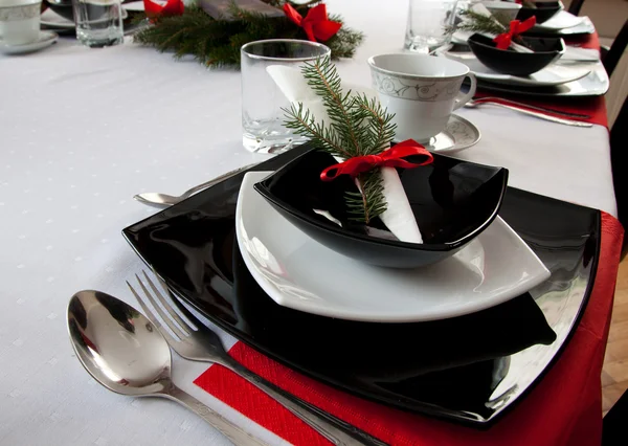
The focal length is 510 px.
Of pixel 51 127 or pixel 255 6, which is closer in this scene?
pixel 51 127

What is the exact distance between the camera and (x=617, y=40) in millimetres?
1314

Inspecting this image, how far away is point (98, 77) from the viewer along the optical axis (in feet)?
2.59

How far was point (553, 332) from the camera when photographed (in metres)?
0.30

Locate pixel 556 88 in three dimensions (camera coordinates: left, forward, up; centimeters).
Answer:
(-37, 78, 20)

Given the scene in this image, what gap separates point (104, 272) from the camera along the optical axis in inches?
14.8

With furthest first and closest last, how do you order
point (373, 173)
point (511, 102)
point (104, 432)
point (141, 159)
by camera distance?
1. point (511, 102)
2. point (141, 159)
3. point (373, 173)
4. point (104, 432)

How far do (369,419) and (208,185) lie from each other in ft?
0.99

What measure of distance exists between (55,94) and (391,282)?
61 centimetres

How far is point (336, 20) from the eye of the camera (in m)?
1.00

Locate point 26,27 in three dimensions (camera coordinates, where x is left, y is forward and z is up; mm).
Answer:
(476, 850, 323)

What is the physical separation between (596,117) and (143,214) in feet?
2.02

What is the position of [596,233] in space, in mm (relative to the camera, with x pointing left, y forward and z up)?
(-218, 397, -9)

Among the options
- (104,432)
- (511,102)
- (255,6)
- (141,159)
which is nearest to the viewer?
(104,432)

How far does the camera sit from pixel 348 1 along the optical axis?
1.46 m

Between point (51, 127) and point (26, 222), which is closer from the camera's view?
point (26, 222)

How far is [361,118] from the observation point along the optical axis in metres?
0.42

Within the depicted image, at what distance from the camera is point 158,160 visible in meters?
0.56

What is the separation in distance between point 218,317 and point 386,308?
0.10 meters

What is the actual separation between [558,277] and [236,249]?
22 cm

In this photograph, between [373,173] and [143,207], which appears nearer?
[373,173]

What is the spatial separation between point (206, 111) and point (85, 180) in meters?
0.24

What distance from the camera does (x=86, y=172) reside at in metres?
0.52
